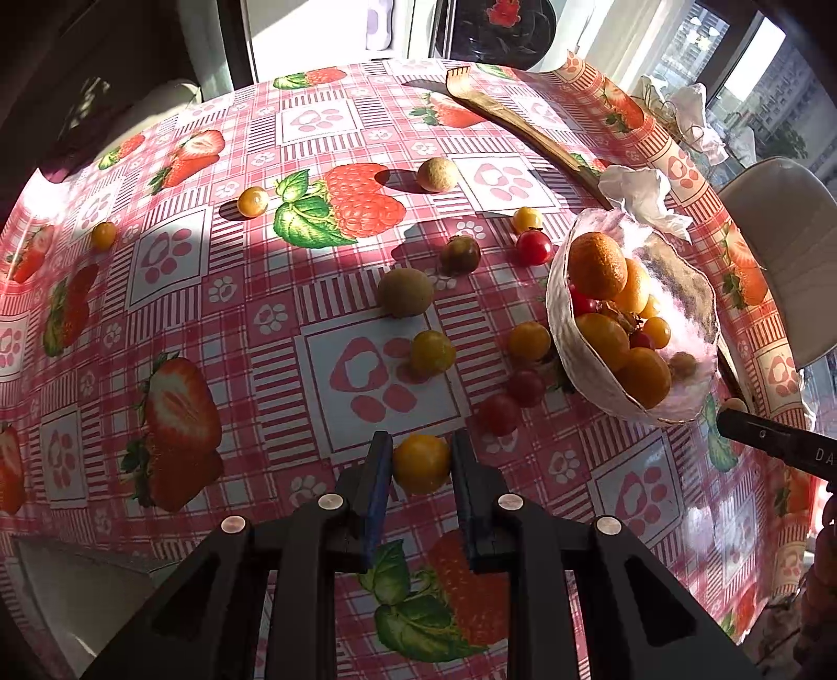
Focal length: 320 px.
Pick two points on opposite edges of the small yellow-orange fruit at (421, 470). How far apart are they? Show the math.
Physical size ≈ 2.3 cm
Edge pixels: (421, 434), (421, 495)
Size in pixels = 495 - 434 = 61 px
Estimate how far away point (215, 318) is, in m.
0.16
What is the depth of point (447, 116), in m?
0.24
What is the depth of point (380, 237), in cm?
18.8
